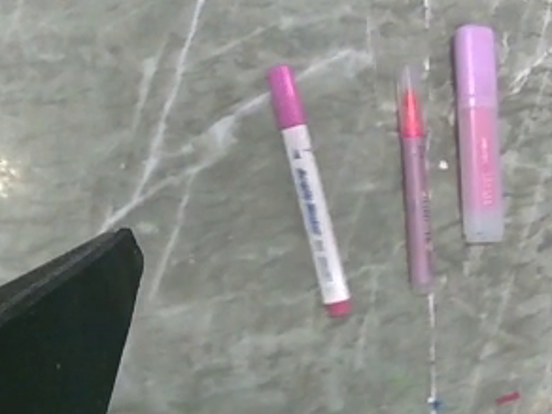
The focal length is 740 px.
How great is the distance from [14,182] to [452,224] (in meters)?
0.214

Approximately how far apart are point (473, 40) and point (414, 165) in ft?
0.253

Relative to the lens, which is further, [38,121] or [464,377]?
[464,377]

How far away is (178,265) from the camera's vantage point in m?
0.342

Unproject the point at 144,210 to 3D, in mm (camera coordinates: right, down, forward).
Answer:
(-57, 1, 339)

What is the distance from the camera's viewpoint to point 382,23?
0.387 meters

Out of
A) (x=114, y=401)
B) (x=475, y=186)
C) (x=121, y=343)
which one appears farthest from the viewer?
(x=475, y=186)

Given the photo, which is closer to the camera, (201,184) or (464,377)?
(201,184)

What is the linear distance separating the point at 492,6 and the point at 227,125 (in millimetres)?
177

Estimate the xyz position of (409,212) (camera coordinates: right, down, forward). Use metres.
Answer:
(0.069, 0.003, 0.376)

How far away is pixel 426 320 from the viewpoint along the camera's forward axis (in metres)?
0.380

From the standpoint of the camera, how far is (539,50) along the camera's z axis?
42.2cm

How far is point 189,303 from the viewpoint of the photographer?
1.121ft

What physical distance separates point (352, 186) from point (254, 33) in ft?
0.295

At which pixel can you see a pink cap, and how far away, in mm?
[286, 99], 358 mm

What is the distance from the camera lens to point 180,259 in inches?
13.47

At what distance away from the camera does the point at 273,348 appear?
352mm

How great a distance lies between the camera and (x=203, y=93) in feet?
1.156
